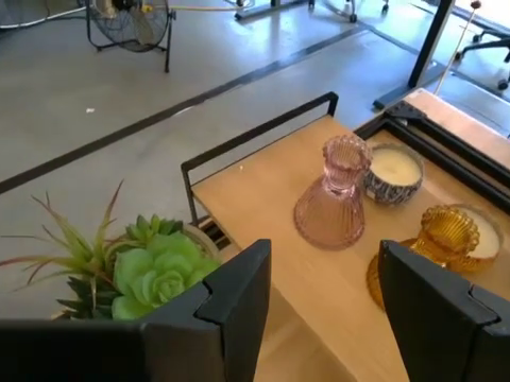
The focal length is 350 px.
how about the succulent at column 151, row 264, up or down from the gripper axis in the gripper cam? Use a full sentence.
For pointing at the succulent at column 151, row 264, the required shift in the wrist image is down.
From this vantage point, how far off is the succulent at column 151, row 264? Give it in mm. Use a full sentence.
The camera's distance to the succulent at column 151, row 264 comes out to 277 millimeters.
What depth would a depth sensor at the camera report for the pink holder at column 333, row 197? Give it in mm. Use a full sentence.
The distance between the lens and the pink holder at column 333, row 197 is 294 millimeters.
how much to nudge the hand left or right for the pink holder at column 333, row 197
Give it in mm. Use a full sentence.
Measured left/right from the fingertips, the pink holder at column 333, row 197 sits 24 millimeters right.
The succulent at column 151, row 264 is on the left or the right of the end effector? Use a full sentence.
For alignment with the succulent at column 151, row 264, the direction of travel is left.
